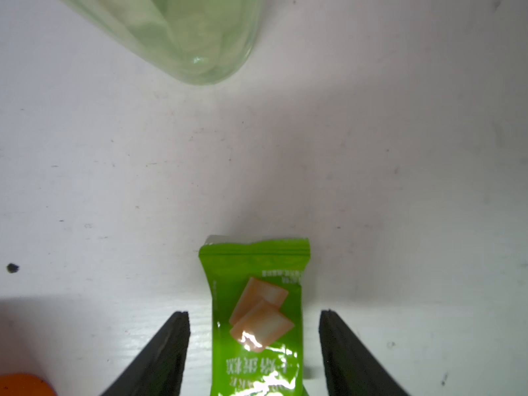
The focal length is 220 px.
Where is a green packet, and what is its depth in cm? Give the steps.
Location: (254, 273)
Edges: (212, 317), (302, 317)
Size in the image = 302 − 212 = 90 px
Actual size ≈ 4.1 cm
Distance = focal length × actual size / size in the image = 220 × 4.1 / 90 = 10.0 cm
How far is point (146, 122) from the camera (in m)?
0.111
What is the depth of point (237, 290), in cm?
10.2
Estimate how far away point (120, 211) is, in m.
0.114
